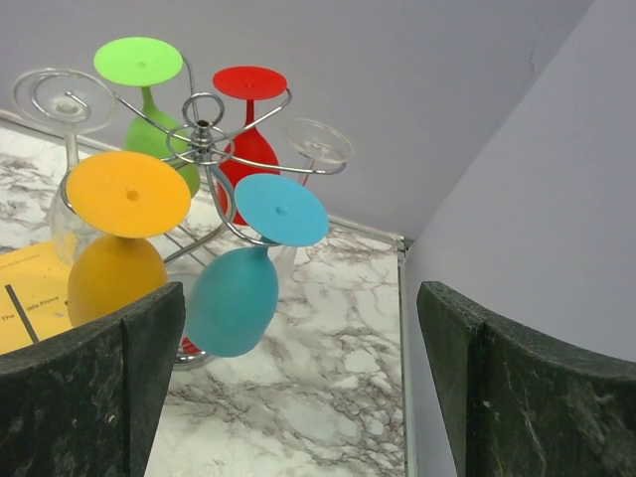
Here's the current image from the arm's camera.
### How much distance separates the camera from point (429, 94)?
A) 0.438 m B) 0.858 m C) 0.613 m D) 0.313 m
C)

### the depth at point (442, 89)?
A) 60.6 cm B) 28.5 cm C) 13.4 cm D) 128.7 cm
A)

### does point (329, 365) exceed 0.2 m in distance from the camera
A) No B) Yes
B)

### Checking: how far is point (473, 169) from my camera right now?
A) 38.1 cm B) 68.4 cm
B)

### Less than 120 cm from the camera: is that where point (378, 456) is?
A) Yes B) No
A)

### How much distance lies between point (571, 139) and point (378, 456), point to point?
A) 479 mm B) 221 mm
A)

